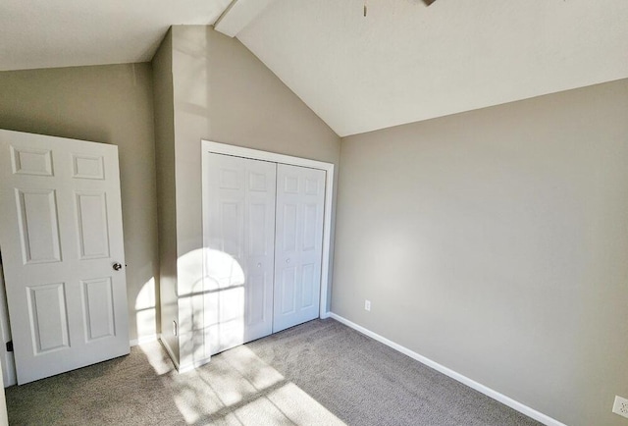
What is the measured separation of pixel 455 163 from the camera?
225 cm

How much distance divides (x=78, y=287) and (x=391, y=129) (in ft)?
10.7

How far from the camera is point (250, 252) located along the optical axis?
2611mm

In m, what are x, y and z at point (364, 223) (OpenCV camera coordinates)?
(0.60, 0.12, 2.98)

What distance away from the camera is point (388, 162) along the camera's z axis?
2.74m

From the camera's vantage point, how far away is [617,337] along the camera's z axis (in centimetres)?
160

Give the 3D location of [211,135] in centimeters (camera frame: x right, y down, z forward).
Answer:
(-90, -68, 220)

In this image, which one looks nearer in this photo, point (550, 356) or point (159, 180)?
point (550, 356)

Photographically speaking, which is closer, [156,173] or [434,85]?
[434,85]

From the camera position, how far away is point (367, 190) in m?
2.94

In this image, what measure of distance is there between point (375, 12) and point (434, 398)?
9.66ft

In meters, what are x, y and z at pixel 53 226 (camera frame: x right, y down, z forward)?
(-2.08, 0.11, 1.99)

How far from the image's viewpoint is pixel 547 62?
5.24 feet

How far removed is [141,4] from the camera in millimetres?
1581

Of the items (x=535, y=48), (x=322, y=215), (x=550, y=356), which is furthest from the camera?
(x=322, y=215)

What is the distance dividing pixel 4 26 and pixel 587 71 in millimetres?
3472

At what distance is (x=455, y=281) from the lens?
227 cm

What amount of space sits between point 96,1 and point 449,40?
7.14ft

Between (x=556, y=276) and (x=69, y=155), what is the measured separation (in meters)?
3.83

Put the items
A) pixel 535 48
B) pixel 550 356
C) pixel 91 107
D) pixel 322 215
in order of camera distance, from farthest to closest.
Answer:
pixel 322 215 > pixel 91 107 > pixel 550 356 > pixel 535 48

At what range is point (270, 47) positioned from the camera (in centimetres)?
230

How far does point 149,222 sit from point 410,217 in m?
2.66

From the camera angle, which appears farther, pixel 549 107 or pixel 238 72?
pixel 238 72
